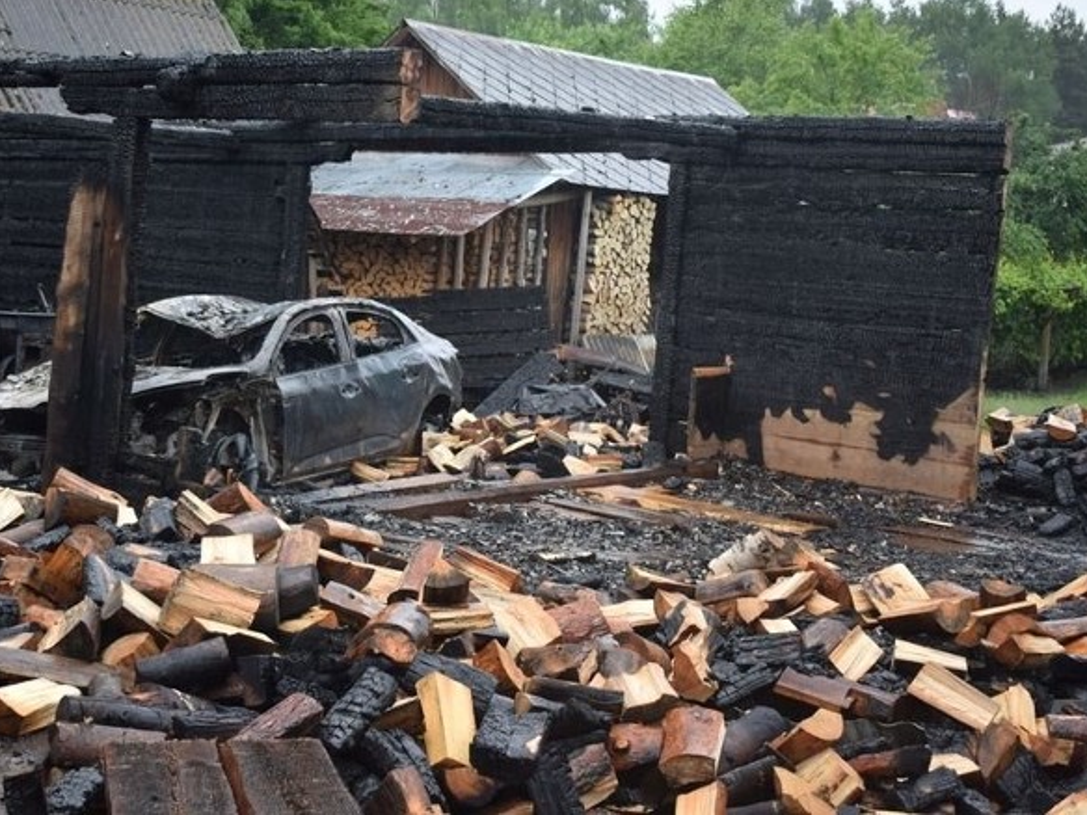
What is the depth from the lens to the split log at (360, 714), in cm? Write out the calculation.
Edge pixels: (391, 671), (325, 746)
Actual size parallel to the image plane ≈ 35.7 cm
Size in the image = √((391 - 325)² + (746 - 671)²) = 100 px
Focal length ≈ 1480 px
Distance from the camera = focal length · actual size / size in the image = 1480 · 35.7 / 100 = 528.4 cm
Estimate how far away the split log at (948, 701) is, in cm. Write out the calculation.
Edge pixels: (915, 674), (995, 722)
Actual size parallel to the image plane ≈ 39.7 cm
Size in the image = √((995 - 915)² + (722 - 674)²) = 93 px
Distance from the camera = focal length · actual size / size in the image = 1480 · 39.7 / 93 = 631.8 cm
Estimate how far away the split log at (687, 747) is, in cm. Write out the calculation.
Edge pixels: (687, 704), (687, 788)
Actual size parallel to the image plane ≈ 31.4 cm
Size in the image = 788 - 704 = 84 px
Distance from the camera = focal length · actual size / size in the image = 1480 · 31.4 / 84 = 553.2 cm
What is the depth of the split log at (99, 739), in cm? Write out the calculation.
Edge pixels: (50, 735), (165, 741)
Actual size parallel to the image plane ≈ 38.5 cm
Size in the image = √((165 - 50)² + (741 - 735)²) = 115 px
Distance from the camera = focal length · actual size / size in the image = 1480 · 38.5 / 115 = 495.5 cm
